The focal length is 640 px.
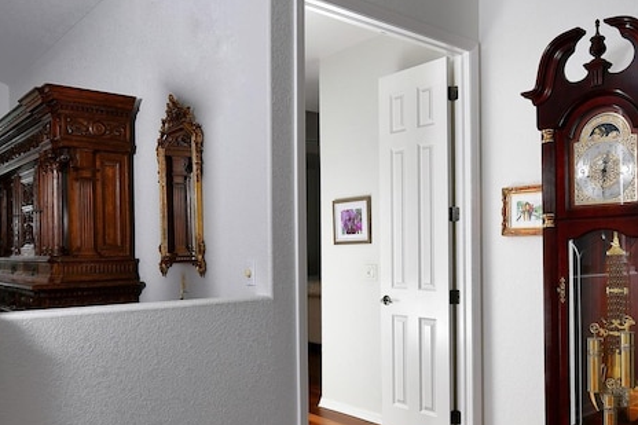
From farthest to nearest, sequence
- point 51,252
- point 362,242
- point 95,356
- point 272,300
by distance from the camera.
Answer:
point 362,242 → point 51,252 → point 272,300 → point 95,356

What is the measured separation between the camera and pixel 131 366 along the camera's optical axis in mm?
2336

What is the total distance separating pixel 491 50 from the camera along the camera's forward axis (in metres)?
3.82

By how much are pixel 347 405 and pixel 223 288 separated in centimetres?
201

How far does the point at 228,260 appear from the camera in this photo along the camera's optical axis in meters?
3.08

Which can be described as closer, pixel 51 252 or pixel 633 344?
pixel 633 344

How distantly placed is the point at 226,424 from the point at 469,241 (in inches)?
72.6

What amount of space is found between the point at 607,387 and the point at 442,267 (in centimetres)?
118

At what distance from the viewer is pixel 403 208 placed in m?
4.13

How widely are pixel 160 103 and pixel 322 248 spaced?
1907 mm

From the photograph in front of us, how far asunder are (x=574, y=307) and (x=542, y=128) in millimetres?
848

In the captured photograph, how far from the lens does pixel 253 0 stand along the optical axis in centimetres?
291

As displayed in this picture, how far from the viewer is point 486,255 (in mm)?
3789

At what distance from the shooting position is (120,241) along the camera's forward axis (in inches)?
151

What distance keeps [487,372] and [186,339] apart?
202 centimetres

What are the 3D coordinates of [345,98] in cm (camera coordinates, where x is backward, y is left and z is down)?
(-485, -20, -86)

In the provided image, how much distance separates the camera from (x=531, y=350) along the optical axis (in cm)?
357

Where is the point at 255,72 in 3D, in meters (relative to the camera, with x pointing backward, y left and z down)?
(-2.89, 0.29, -0.64)

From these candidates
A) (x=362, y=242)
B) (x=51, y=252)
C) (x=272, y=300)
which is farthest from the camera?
(x=362, y=242)

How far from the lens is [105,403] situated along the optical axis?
2.27 m

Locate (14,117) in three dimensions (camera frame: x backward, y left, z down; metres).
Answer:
(-4.01, 1.97, -0.62)

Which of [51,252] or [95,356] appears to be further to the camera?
[51,252]

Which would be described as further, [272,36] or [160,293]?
[160,293]
